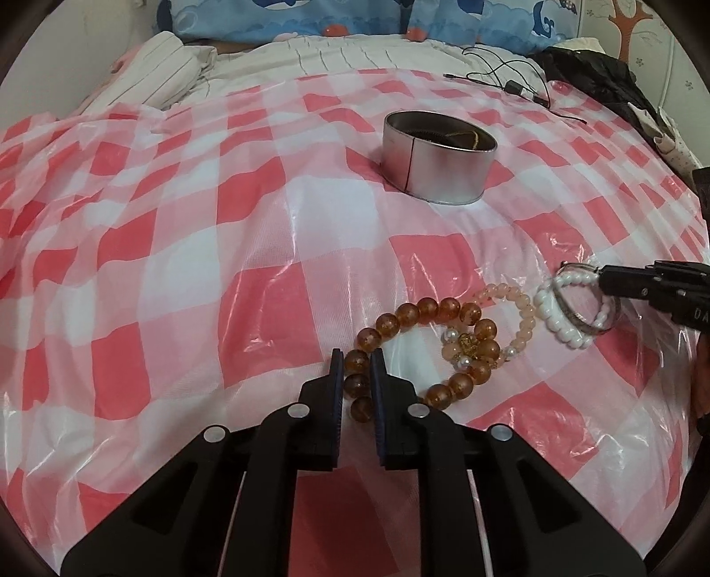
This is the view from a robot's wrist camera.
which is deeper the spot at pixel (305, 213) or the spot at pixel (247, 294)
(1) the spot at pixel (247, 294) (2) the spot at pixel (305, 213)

2

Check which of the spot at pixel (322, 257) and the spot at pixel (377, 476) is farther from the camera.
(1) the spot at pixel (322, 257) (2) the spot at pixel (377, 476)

1

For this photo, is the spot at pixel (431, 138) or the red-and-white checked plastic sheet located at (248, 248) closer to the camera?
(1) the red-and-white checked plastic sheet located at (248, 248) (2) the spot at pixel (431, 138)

1

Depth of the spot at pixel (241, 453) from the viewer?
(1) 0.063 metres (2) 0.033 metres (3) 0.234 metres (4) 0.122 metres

1

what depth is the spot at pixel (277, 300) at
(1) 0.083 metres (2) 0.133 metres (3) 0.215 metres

2

